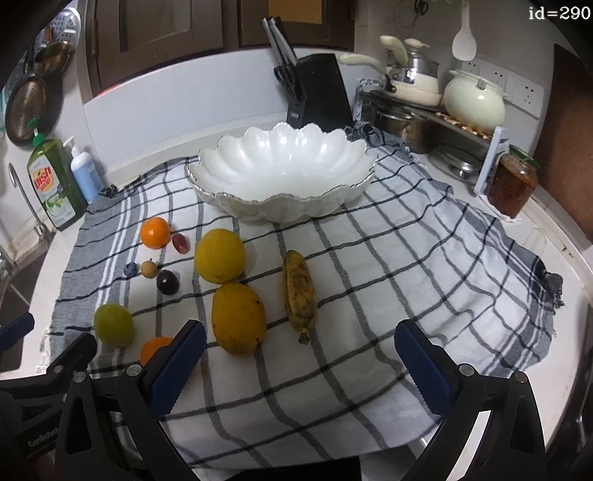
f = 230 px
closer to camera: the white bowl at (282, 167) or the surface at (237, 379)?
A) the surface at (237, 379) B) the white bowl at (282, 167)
A
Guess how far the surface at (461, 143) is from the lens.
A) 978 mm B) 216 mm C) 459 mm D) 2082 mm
C
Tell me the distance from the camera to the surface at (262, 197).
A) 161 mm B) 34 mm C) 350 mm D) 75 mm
C
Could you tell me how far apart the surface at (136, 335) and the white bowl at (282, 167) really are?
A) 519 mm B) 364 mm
B
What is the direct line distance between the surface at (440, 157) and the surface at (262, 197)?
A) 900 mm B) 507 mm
B
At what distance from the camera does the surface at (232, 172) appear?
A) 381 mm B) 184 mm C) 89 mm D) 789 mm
A
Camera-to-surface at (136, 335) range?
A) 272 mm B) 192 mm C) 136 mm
B
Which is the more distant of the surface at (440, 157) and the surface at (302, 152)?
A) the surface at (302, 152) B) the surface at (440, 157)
B
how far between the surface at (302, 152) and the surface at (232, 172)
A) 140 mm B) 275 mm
A
